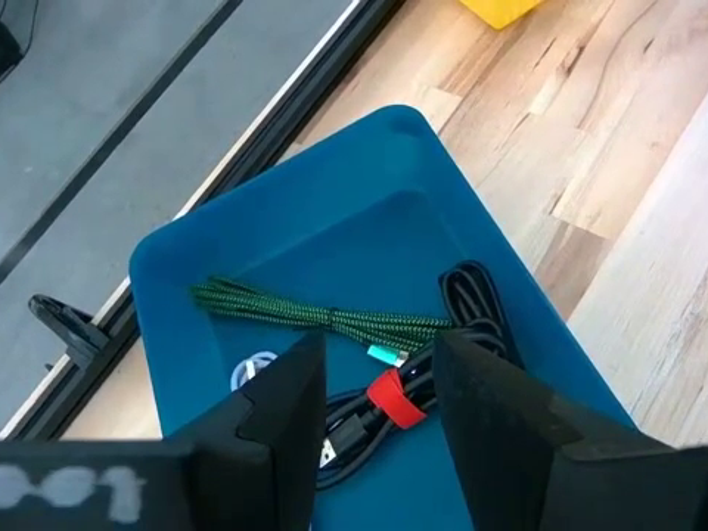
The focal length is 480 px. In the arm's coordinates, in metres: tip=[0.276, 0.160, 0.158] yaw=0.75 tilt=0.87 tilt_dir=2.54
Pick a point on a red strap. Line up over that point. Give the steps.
Red strap: pixel (385, 391)
Spot straight below the gripper: (442, 449)
Error right in the picture ≈ -0.022 m
Error up in the picture ≈ 0.023 m
Picture right, in the arm's axes = (cos(yaw), sin(yaw)) = (cos(0.75), sin(0.75)) = (0.732, 0.682)
Picture up, in the arm's axes = (-sin(yaw), cos(yaw)) = (-0.682, 0.732)
Move = error right × picture right + error up × picture up = -0.022 × (0.732, 0.682) + 0.023 × (-0.682, 0.732) = (-0.032, 0.002) m
Goal = tip + move = (0.276, 0.160) + (-0.032, 0.002) = (0.244, 0.162) m
Length of the move = √((-0.032)² + 0.002²) = 0.032 m
Lined up before moving (within 0.02 m)? 0.032 ≥ 0.02, so no
